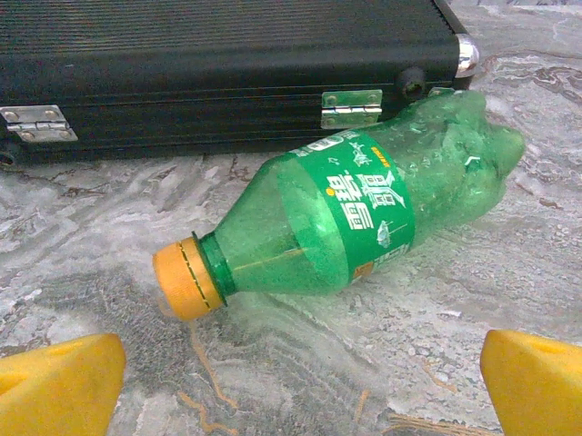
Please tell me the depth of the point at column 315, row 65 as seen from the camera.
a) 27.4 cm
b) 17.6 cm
b

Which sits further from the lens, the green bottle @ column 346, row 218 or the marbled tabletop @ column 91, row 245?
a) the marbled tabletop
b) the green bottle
a

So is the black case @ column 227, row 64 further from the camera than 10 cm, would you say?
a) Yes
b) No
a

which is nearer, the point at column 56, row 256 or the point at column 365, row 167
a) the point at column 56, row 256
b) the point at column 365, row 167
b

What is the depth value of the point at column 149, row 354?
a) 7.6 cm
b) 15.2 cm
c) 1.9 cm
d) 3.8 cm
b

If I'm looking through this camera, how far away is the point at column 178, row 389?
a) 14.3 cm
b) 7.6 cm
a

